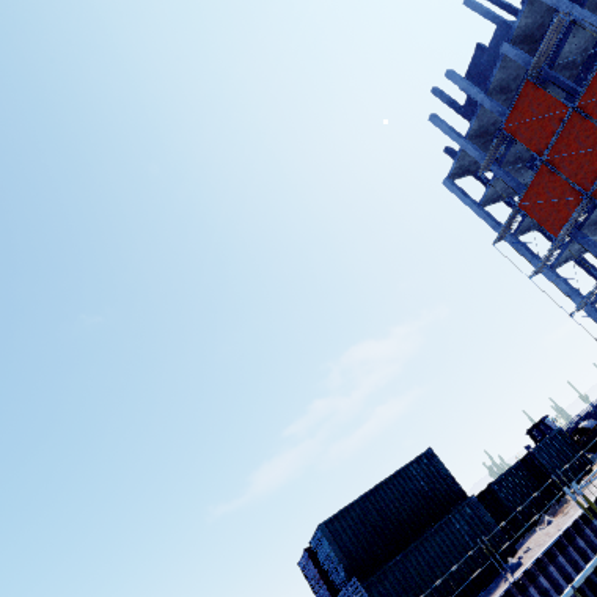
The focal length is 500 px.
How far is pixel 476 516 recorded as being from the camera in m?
19.2

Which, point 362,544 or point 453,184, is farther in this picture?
point 453,184

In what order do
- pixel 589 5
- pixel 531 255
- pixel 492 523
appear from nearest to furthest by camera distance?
1. pixel 492 523
2. pixel 589 5
3. pixel 531 255

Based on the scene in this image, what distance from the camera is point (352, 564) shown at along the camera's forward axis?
19.0 metres

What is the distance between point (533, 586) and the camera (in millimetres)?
14455

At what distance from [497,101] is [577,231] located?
12.5 meters

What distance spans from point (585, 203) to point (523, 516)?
2027cm

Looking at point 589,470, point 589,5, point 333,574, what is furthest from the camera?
point 589,5

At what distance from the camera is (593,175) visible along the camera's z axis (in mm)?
29663

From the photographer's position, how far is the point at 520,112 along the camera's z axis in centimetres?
3251

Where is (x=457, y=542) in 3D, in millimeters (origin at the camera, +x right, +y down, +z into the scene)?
(6078, 9040, 18549)

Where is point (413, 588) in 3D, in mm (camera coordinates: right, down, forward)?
(4130, 9938, 17430)

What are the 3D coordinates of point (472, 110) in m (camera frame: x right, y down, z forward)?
(15.83, -16.91, 42.87)

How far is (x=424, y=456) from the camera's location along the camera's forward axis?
22.0 metres

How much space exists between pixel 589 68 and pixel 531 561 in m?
33.4

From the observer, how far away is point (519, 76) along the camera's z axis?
37.3 meters

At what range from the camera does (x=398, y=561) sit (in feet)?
58.8

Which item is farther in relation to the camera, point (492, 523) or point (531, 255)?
point (531, 255)

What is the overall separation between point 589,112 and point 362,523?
1057 inches

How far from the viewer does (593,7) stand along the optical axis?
95.8 ft

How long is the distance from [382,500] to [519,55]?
30834 mm

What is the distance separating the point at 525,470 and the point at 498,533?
5.41 meters

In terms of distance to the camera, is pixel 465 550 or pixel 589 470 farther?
pixel 589 470
